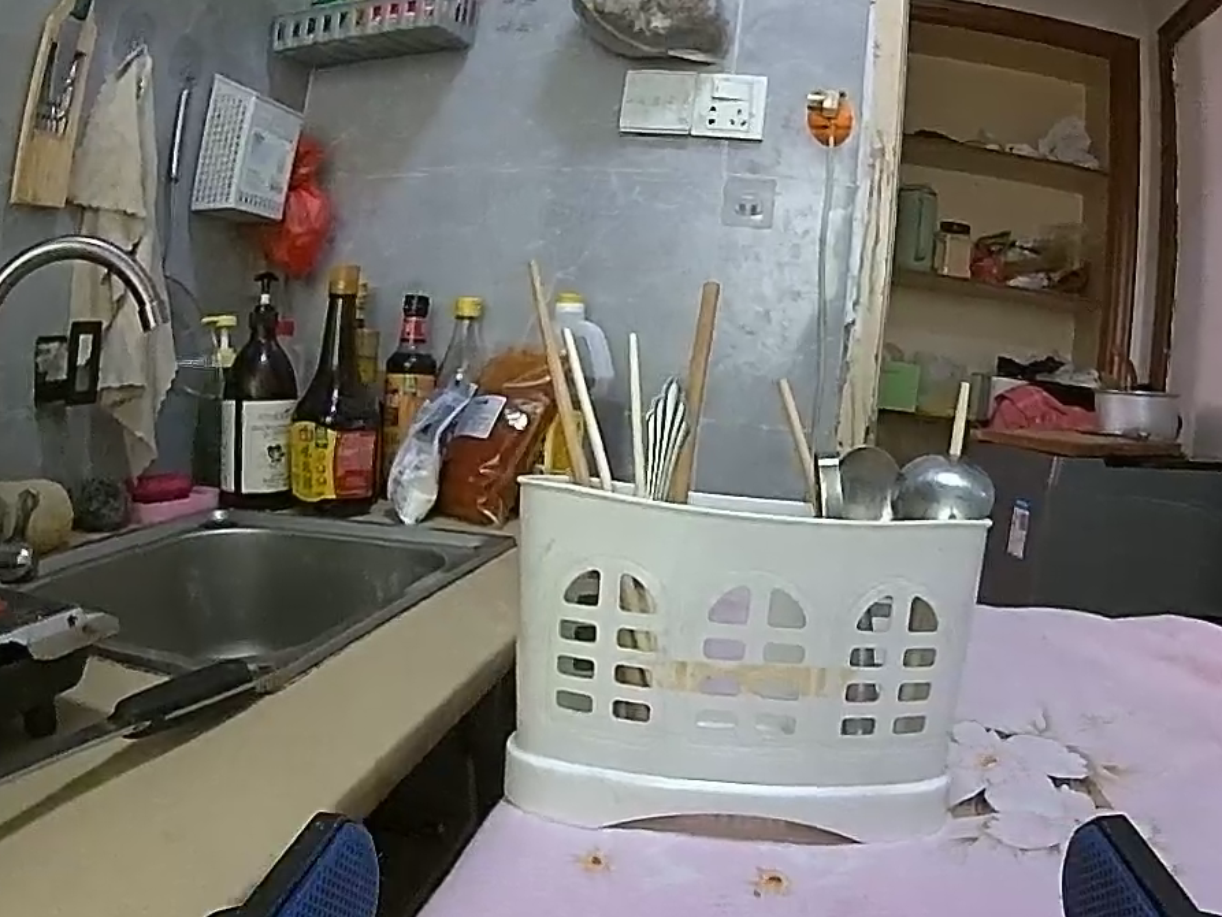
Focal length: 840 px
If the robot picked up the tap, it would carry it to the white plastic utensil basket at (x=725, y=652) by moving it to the right in the frame.
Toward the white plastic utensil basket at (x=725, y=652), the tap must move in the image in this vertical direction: down.
